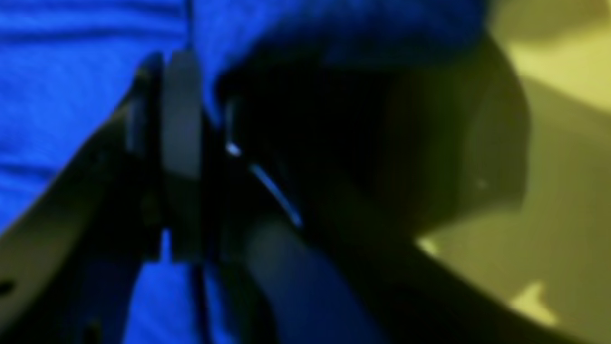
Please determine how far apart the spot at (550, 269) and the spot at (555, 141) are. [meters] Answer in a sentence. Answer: The spot at (555, 141) lies at a distance from the spot at (550, 269) of about 0.038 m.
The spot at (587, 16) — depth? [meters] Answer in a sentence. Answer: Seen from the camera, the spot at (587, 16) lies at a depth of 0.143 m.
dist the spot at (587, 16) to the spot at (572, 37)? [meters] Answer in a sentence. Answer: Taking depth into account, the spot at (587, 16) and the spot at (572, 37) are 0.006 m apart.
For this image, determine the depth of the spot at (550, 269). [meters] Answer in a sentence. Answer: Looking through the camera, the spot at (550, 269) is about 0.161 m away.
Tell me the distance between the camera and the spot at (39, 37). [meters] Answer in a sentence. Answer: The spot at (39, 37) has a depth from the camera of 0.230 m.
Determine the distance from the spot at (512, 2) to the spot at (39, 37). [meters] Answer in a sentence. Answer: In the real scene, the spot at (512, 2) and the spot at (39, 37) are separated by 0.212 m, point to point.
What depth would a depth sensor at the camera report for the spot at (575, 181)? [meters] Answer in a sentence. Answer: The z-distance from the camera to the spot at (575, 181) is 0.153 m.
